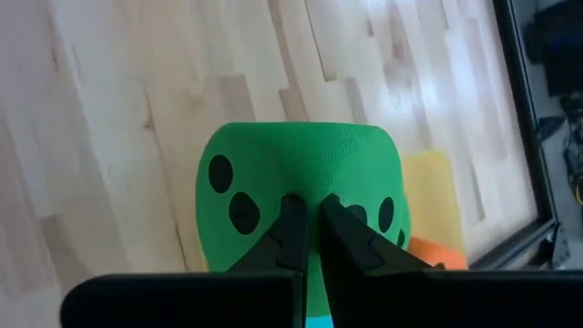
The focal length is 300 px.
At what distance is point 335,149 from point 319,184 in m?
0.015

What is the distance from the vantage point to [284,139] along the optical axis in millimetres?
115

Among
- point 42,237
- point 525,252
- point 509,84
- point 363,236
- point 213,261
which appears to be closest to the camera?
point 363,236

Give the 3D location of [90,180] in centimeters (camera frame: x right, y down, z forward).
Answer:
(-15.0, 1.4, 22.1)

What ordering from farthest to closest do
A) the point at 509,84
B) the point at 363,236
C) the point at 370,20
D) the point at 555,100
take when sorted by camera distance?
1. the point at 555,100
2. the point at 509,84
3. the point at 370,20
4. the point at 363,236

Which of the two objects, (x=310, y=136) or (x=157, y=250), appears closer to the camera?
(x=310, y=136)

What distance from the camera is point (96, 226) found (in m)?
0.220

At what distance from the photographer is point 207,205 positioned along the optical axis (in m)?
0.147

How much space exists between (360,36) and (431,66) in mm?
122

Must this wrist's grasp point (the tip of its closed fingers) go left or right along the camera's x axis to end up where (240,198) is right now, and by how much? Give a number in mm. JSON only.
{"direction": "left", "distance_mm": 32}

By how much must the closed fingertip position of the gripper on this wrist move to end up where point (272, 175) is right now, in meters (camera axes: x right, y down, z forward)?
(-0.017, -0.014, 0.005)

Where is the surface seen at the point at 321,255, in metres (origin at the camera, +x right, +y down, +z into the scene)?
(0.010, 0.031, 0.098)

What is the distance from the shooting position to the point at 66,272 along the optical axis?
21.1 centimetres

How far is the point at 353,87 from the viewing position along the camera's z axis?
0.337m

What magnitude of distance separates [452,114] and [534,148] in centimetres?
18.9

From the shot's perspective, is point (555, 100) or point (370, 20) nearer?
point (370, 20)

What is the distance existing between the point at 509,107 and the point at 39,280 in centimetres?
61.8

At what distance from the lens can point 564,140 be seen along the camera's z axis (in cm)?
242.8

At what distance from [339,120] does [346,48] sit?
8.4 centimetres

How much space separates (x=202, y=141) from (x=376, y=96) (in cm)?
21.0

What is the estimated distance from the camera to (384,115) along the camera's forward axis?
35.5 cm

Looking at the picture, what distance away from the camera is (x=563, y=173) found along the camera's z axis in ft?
7.847

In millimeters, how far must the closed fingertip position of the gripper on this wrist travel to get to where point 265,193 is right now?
23

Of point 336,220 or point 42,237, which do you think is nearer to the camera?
point 336,220

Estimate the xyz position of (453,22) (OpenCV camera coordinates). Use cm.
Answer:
(23.5, -20.2, 42.4)

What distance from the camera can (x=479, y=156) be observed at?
1.419ft

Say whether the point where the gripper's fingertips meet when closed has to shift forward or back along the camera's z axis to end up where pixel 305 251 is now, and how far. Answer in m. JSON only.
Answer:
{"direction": "back", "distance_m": 0.041}
